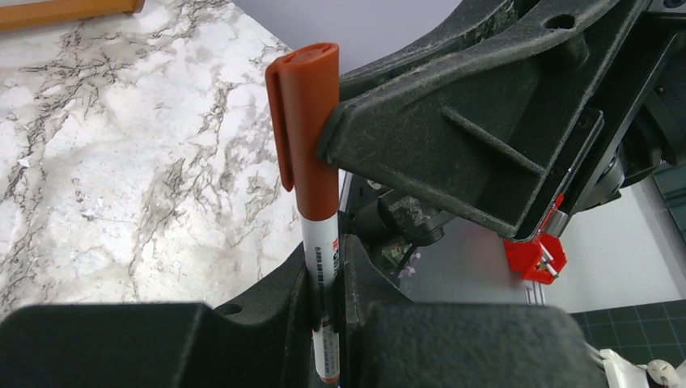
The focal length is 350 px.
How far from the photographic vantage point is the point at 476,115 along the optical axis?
10.2 cm

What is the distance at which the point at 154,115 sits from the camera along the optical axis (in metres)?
0.38

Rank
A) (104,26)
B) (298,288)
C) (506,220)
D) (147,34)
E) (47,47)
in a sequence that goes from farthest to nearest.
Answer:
(147,34), (104,26), (47,47), (506,220), (298,288)

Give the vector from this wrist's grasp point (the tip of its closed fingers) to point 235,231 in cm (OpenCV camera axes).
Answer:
(-11.5, 1.8, 24.0)

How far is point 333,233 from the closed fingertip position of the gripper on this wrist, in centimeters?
5.4

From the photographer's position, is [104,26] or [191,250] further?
[104,26]

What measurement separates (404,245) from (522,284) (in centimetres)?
42.9

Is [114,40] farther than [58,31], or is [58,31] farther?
[114,40]

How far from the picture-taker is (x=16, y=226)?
272 mm

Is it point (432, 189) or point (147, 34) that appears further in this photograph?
point (147, 34)

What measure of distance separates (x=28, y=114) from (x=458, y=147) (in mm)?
379

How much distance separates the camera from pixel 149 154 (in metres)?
0.36

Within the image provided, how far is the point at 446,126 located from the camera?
0.311 feet

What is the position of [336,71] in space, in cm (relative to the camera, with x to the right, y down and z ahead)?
(-0.2, -2.6, 7.2)

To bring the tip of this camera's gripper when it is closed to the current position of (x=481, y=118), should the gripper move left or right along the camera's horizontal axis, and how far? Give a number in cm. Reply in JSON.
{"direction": "right", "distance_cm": 4.8}

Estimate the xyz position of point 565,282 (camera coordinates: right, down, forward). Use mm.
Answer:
(1309, 504, 2080)

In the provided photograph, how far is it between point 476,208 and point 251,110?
0.42m

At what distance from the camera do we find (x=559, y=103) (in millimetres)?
113

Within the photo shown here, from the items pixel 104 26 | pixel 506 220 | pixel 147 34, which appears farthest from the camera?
pixel 147 34

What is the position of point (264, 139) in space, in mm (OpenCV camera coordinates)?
(-108, -79, 468)

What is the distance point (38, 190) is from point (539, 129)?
0.37 m

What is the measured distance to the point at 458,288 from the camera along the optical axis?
0.61 metres

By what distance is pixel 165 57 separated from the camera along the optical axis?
0.42 m

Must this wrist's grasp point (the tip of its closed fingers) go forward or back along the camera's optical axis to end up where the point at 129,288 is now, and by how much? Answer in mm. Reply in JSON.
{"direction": "forward", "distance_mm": 154}

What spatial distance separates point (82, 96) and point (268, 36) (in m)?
0.30

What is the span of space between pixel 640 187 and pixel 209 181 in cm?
247.3

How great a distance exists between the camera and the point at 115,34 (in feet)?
1.28
